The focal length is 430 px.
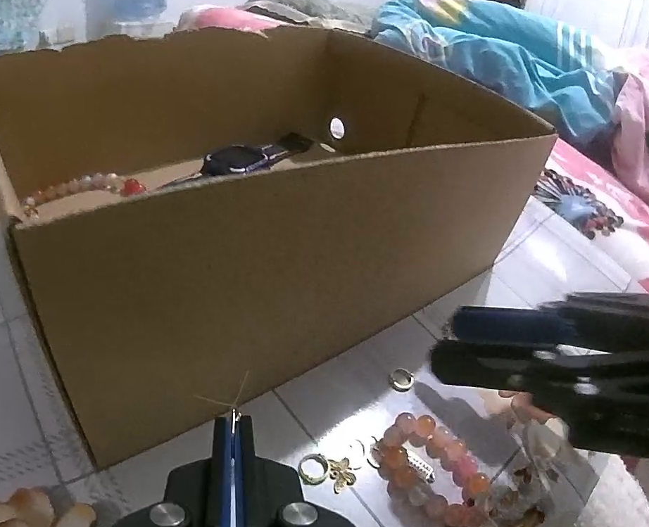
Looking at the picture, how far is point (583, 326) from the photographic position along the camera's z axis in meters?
0.17

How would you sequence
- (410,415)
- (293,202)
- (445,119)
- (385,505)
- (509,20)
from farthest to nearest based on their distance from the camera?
1. (509,20)
2. (445,119)
3. (410,415)
4. (385,505)
5. (293,202)

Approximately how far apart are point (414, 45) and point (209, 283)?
0.79 metres

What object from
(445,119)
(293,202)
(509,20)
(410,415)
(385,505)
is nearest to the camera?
(293,202)

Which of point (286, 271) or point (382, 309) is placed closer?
point (286, 271)

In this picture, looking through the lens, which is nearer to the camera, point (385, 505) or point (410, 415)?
point (385, 505)

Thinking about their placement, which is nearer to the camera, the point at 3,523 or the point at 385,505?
the point at 3,523

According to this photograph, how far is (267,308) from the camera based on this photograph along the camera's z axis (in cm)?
13.7

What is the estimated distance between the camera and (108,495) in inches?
5.01

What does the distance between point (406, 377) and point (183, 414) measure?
11.4 cm

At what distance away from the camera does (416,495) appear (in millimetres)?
158

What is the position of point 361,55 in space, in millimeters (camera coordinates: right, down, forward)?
(39, -179, 342)

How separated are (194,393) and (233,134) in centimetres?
26.0

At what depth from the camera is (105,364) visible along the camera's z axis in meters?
0.10

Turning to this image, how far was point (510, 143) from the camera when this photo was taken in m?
0.19

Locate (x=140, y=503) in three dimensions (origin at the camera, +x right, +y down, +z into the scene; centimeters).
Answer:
(-6.5, 8.8, 12.9)

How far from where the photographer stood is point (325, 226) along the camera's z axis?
0.13 m

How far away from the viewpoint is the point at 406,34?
747 millimetres

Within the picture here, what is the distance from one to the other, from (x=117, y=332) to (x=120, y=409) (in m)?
0.04

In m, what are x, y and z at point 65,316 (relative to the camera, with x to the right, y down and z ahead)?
(-0.059, 0.011, 0.085)

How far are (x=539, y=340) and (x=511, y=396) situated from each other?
67 millimetres

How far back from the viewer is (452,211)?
7.44 inches

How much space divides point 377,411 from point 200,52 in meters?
0.27
